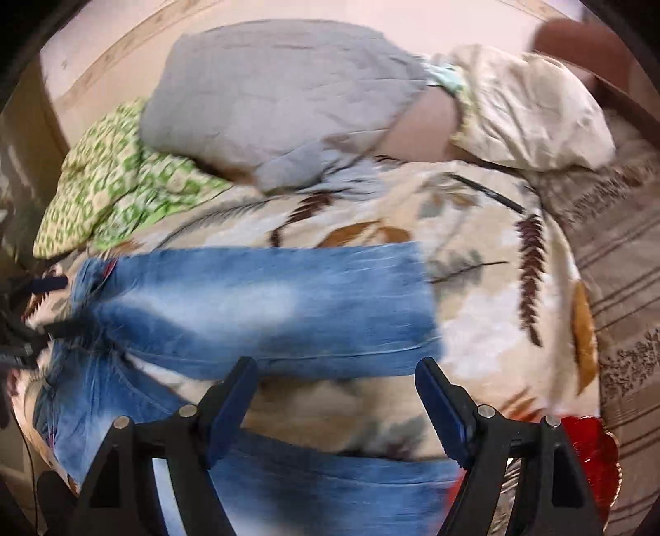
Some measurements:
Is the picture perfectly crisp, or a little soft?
A little soft
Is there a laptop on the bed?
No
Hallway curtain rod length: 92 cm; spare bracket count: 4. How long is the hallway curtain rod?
92 cm
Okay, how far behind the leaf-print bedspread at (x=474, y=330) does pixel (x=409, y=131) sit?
Approximately 6.6 inches.
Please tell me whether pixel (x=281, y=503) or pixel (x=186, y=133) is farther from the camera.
It would be pixel (x=186, y=133).
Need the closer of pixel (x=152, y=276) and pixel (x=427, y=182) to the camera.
It looks like pixel (x=152, y=276) is nearer.
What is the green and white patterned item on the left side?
It is a piece of patterned fabric, possibly a pillow or cushion cover.
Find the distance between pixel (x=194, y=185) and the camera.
The depth is 16.0 inches.
